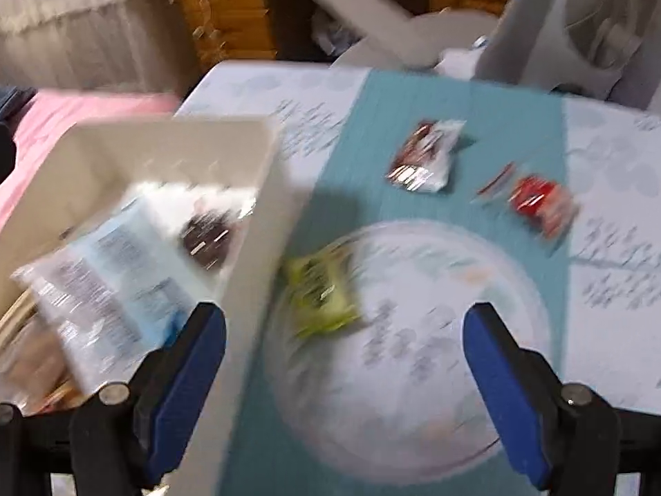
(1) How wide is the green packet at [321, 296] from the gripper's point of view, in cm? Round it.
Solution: Around 4 cm.
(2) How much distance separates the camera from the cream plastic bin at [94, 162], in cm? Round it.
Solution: Around 39 cm.
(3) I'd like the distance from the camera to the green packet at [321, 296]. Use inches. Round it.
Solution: Around 12 in.
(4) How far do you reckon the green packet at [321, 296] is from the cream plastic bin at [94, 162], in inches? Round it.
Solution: Around 11 in.
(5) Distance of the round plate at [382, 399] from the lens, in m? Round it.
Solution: Around 0.26 m.
